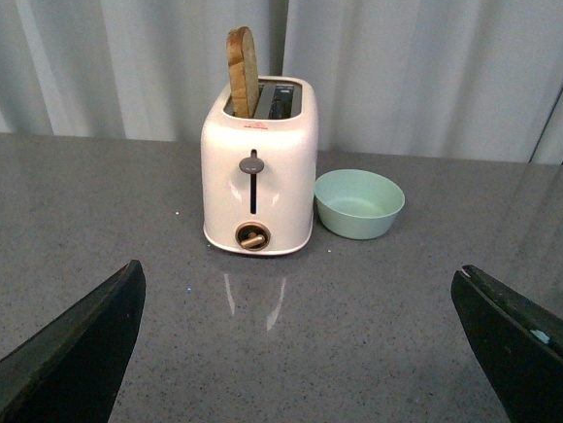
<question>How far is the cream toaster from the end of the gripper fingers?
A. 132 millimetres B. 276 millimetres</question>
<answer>B</answer>
